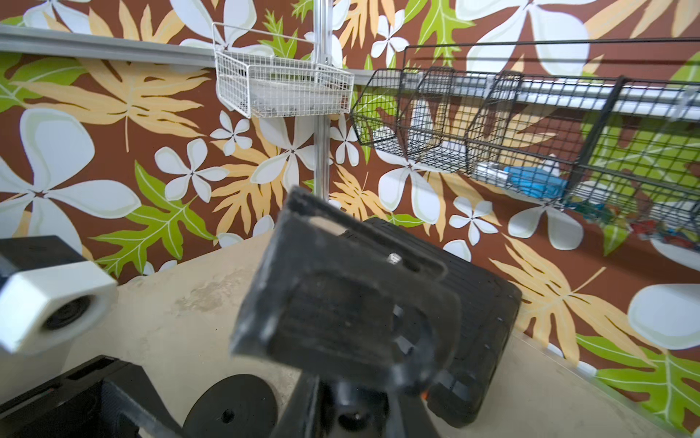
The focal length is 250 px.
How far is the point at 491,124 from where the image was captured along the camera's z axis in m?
0.43

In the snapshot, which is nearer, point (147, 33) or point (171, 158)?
point (147, 33)

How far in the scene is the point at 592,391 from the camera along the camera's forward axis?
386 millimetres

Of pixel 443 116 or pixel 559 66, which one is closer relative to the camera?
pixel 559 66

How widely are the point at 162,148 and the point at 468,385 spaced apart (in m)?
0.67

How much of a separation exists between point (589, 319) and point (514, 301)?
4.52 inches

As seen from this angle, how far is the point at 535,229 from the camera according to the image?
1.422 ft

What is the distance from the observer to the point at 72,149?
42.9 cm

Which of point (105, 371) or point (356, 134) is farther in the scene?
point (356, 134)

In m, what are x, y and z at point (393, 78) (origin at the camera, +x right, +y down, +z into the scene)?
(0.096, -0.278, 0.521)

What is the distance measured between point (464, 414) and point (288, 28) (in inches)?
30.73

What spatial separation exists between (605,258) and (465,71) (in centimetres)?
35.2

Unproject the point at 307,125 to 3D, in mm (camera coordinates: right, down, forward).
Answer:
(-125, -262, 739)

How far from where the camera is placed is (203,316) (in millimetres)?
460

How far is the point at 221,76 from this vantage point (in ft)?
1.62

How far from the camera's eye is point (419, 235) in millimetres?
621

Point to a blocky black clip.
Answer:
[341,299]

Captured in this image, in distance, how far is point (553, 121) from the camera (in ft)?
1.23
